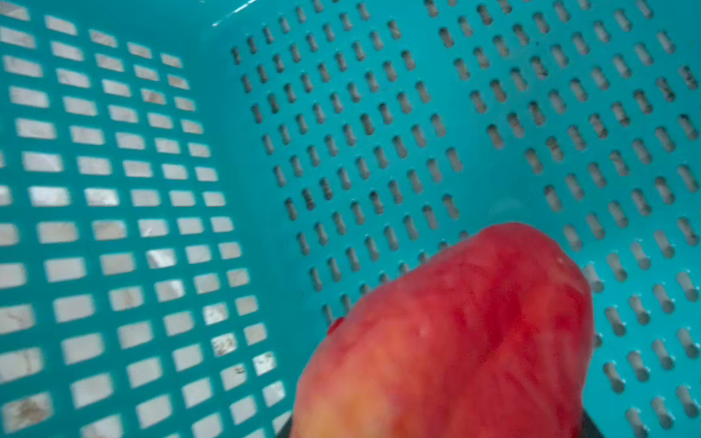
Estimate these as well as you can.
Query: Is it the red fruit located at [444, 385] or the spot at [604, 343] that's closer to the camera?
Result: red fruit located at [444, 385]
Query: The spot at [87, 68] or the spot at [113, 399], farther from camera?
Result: spot at [87, 68]
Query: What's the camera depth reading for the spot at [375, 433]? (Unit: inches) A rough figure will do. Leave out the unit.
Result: 3
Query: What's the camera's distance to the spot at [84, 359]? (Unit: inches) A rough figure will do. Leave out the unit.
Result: 5
